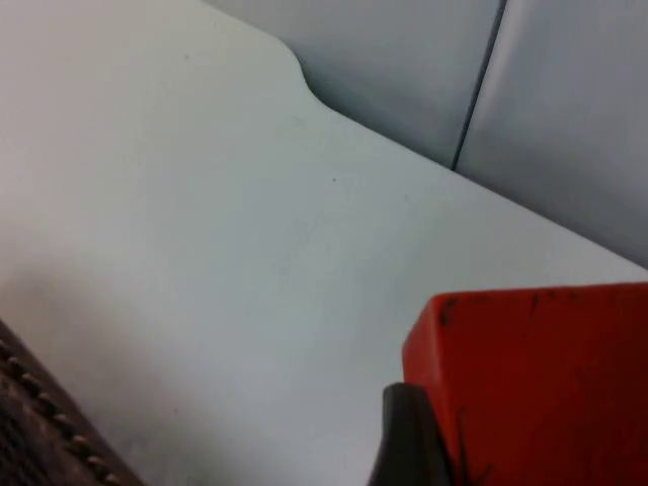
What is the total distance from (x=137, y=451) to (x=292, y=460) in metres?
0.08

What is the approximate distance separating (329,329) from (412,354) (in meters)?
0.22

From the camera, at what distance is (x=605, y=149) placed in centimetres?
33.5

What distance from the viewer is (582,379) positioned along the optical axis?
9.0cm

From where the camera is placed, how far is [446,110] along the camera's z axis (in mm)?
381

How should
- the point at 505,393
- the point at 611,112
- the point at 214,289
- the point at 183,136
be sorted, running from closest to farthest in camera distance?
1. the point at 505,393
2. the point at 611,112
3. the point at 214,289
4. the point at 183,136

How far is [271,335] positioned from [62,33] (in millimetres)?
258

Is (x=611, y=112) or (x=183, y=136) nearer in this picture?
(x=611, y=112)

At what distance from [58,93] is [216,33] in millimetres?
110

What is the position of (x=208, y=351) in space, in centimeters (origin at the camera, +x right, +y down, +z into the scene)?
(-6.2, 4.9, 33.4)

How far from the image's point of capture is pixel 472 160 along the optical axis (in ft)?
1.33

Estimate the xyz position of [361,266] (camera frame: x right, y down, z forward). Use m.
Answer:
(0.022, 0.004, 0.351)

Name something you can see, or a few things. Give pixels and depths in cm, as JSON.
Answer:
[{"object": "red cube", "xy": [538, 384], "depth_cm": 9.0}]

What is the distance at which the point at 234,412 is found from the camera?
1.056 ft

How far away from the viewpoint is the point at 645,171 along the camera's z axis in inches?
13.14

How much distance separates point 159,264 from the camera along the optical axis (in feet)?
1.16

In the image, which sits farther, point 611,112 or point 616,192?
point 616,192

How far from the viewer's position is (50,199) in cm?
37.2
